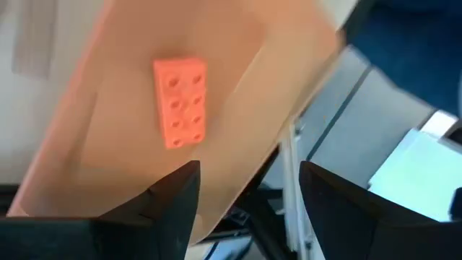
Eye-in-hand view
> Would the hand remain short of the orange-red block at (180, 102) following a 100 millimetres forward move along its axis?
no
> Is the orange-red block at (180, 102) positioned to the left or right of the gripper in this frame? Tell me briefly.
Measured against the claw, the orange-red block at (180, 102) lies left.
